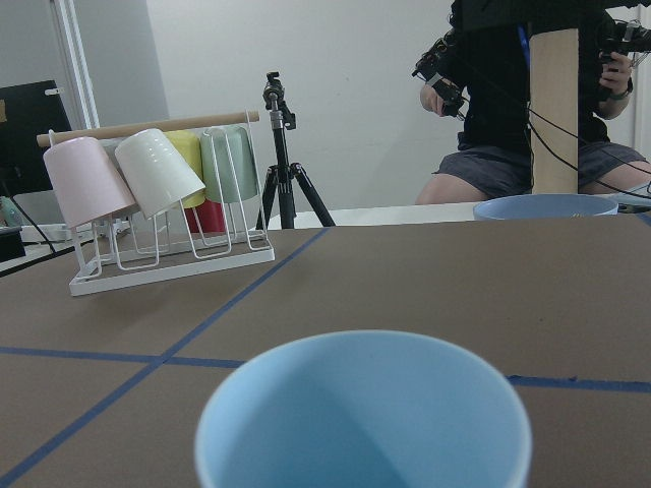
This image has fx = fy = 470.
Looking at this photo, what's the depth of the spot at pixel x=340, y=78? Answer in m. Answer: about 2.425 m
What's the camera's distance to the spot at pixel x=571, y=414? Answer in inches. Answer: about 9.1 in
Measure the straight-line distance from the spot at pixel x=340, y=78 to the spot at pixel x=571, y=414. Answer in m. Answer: about 2.389 m
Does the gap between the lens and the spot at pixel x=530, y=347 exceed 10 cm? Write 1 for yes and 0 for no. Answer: 1
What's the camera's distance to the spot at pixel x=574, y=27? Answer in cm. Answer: about 104.7 cm
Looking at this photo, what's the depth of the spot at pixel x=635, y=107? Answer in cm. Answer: about 216.1 cm
